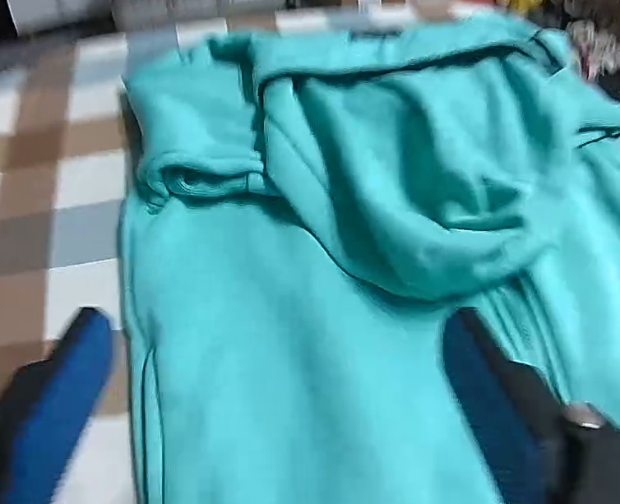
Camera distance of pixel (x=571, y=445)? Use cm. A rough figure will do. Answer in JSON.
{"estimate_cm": 7}
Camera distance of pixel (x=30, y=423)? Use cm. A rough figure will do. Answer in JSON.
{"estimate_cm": 7}
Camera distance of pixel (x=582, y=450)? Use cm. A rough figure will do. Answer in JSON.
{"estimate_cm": 7}
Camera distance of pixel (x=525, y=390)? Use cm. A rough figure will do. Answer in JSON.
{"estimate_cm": 8}
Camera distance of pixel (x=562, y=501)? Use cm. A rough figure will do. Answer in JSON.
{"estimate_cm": 7}
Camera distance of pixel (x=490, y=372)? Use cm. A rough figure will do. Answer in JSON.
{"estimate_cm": 9}
